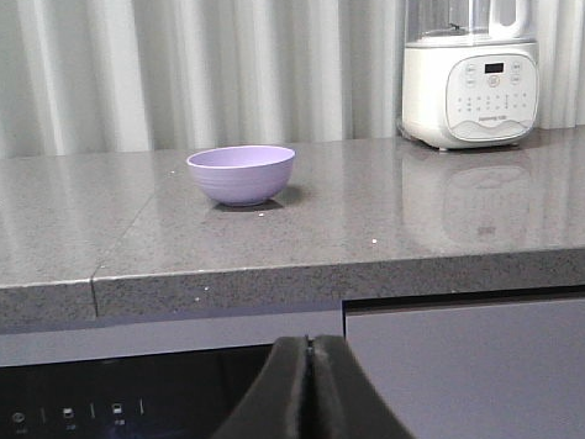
Query: which one closer to camera, the surface at (x=372, y=377) or the surface at (x=564, y=17)?
Result: The surface at (x=372, y=377) is closer to the camera.
Query: What is the distance between the camera and the surface at (x=215, y=294)? (in millimeters) No need to be exact.
Result: Around 557 mm.
Query: distance camera the surface at (x=568, y=324)
(in millimeters) No need to be exact.
Result: Maybe 592 mm.
Query: Give me the range from the camera to the surface at (x=323, y=96). (in millimeters) No need to be exact.
Result: That's 1153 mm.
Query: Check which of the surface at (x=390, y=132) and the surface at (x=295, y=370) is farther from the camera.
Result: The surface at (x=390, y=132) sits farther back.
